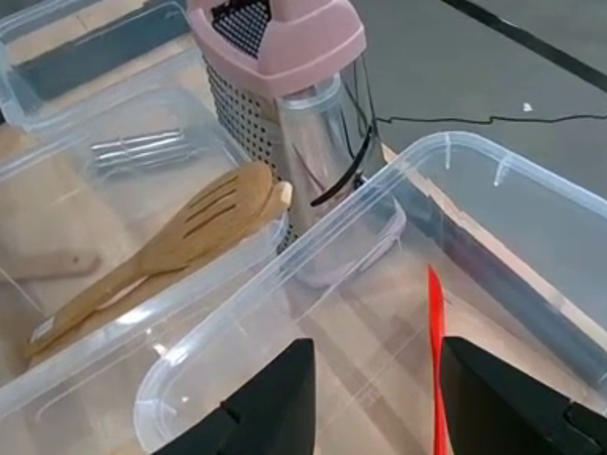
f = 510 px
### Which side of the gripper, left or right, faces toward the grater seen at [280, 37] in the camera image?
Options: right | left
left

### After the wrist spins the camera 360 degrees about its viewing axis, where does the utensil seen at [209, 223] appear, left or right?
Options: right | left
left

